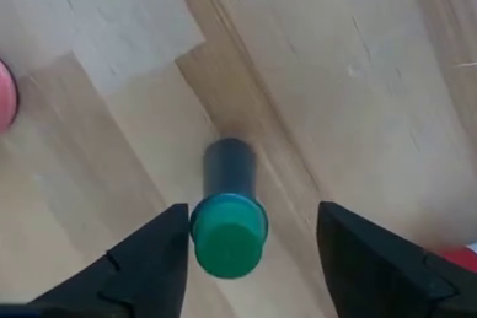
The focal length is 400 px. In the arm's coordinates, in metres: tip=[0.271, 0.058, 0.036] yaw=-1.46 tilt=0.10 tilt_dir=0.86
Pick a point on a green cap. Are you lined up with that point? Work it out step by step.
Green cap: at (230, 217)
Where the gripper would land: (261, 226)
Offset right in the image ≈ -0.007 m
Offset up in the image ≈ 0.010 m
Image right, in the arm's axes = (cos(yaw), sin(yaw)) = (cos(-1.46), sin(-1.46)) = (0.111, -0.994)
Image up, in the arm's axes = (-sin(yaw), cos(yaw)) = (0.994, 0.111)
Move = offset right * image right + offset up * image up = -0.007 * (0.111, -0.994) + 0.010 * (0.994, 0.111) = (0.009, 0.008) m
New position = tip + move = (0.271, 0.058) + (0.009, 0.008) = (0.280, 0.066) m
Distance to move = sqrt(0.009^2 + 0.008^2) = 0.012 m
Lined up (within 0.02 m)? 0.012 < 0.02, so yes
